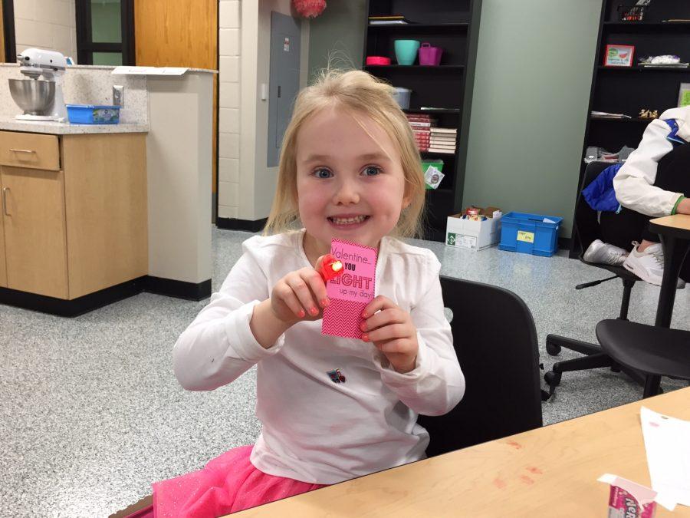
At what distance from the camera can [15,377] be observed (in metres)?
2.26

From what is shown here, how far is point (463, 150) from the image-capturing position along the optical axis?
5293mm

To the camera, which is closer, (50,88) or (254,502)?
(254,502)

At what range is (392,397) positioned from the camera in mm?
970

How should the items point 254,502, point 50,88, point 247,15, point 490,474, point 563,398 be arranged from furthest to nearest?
point 247,15 > point 50,88 > point 563,398 > point 254,502 > point 490,474

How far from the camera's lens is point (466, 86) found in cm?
508

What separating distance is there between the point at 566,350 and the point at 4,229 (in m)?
2.76

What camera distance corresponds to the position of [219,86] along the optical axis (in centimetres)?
501

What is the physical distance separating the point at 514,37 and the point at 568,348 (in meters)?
3.24

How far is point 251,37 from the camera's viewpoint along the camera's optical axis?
4844 millimetres

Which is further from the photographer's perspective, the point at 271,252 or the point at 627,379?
the point at 627,379

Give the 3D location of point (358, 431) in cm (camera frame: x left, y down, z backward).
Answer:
(-2, 27, -95)

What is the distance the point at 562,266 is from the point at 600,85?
1548 mm

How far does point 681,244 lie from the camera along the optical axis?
1.91 metres

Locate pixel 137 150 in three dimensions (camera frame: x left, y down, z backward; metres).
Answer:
(1.08, -0.56, -3.17)

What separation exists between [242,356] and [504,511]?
418 millimetres

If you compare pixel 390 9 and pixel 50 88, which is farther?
pixel 390 9

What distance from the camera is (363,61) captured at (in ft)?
17.7

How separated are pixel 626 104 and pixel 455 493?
4935mm

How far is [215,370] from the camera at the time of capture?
2.90 feet

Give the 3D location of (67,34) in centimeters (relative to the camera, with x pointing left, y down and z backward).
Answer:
(255, -206, -560)

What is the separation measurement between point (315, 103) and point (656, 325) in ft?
5.20

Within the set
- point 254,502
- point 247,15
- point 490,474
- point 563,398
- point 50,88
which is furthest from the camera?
point 247,15
